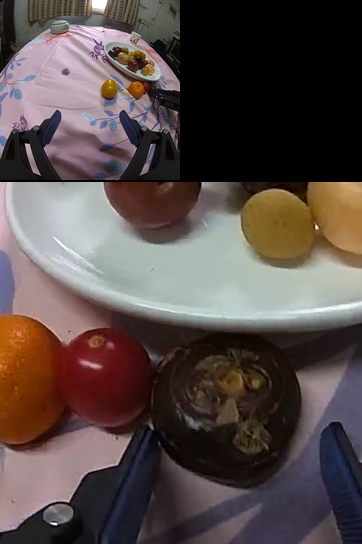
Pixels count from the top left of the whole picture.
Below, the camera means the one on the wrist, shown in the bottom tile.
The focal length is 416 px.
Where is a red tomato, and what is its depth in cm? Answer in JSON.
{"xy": [104, 377], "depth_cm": 11.6}
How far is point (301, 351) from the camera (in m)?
0.143
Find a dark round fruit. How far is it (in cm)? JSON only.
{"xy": [225, 408], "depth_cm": 11.0}
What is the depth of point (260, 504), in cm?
11.7
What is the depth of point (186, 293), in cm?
15.3
